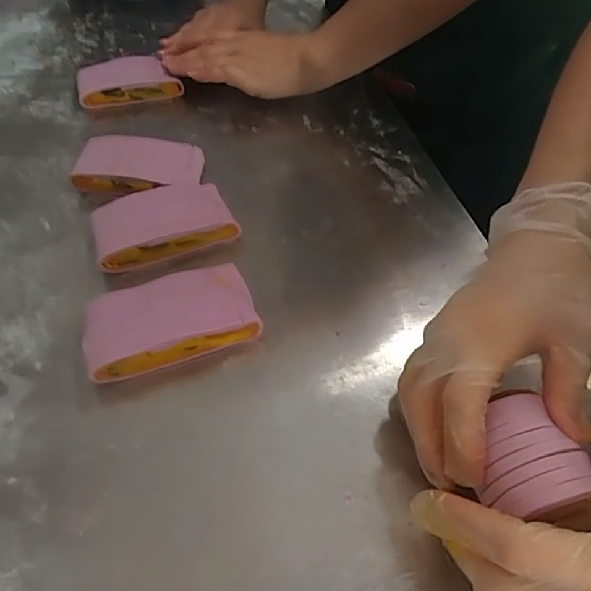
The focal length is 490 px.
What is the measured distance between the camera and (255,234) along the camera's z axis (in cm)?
40.5

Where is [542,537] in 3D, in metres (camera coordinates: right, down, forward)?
(0.098, 0.096, 0.194)

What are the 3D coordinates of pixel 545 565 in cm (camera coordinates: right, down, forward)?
(9.6, 10.3, 18.7)

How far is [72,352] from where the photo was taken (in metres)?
0.322

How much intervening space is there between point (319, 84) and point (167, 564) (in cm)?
44.7

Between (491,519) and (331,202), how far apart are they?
0.301m

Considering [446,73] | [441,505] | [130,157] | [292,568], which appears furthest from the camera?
[446,73]

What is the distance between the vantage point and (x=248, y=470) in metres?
0.287

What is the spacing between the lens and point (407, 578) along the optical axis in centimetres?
24.9

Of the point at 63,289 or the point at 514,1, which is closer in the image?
the point at 63,289

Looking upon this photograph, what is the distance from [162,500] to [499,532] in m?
0.171

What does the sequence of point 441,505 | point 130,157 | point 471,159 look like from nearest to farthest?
point 441,505
point 130,157
point 471,159

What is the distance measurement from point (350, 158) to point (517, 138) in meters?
0.256

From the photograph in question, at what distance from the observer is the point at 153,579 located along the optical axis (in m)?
0.243

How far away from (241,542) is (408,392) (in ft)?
0.393

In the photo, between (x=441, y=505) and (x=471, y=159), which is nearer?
(x=441, y=505)

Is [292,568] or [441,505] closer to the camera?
[441,505]

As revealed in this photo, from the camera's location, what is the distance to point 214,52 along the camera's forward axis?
508 mm

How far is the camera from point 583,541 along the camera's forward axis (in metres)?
0.189

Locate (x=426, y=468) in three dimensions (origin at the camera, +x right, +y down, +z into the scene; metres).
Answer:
(0.071, 0.094, 0.267)

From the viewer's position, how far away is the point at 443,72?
551 mm

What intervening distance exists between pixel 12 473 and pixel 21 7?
72.7cm

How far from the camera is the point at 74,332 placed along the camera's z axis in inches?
13.05
